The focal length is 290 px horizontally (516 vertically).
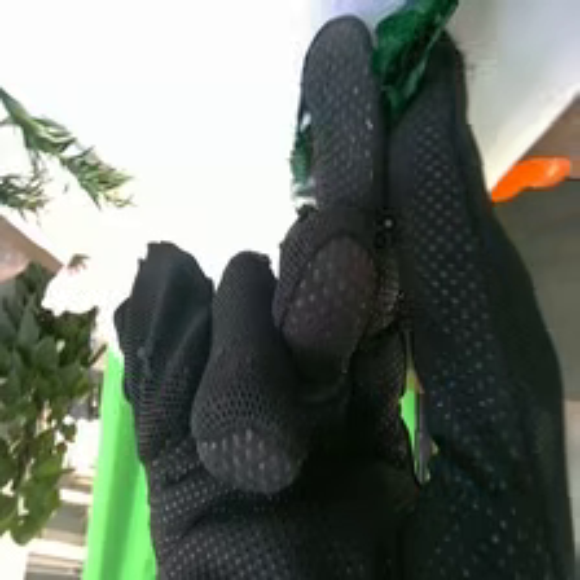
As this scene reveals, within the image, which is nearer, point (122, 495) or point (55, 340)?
point (122, 495)

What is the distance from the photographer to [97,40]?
0.106 meters

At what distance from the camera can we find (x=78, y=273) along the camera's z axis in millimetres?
215

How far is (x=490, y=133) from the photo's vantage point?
0.122 meters

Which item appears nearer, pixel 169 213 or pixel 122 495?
pixel 169 213

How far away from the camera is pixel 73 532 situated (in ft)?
11.339

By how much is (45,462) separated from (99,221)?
311.7 centimetres

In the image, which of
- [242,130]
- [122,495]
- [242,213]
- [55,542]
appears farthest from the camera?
[55,542]

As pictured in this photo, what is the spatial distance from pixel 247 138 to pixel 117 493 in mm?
1468

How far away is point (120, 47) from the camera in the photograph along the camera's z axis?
0.107 m

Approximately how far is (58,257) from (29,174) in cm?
12.1

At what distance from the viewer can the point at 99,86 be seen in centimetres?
11.9

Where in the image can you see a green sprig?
(407, 55)

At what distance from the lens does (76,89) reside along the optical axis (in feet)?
0.396

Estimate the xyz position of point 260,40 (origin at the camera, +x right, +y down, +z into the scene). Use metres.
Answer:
(-0.011, -0.048, 0.101)

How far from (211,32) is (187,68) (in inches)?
0.62

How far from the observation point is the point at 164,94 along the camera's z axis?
0.392ft

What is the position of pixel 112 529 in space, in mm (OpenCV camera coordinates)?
(-780, 587, 1252)
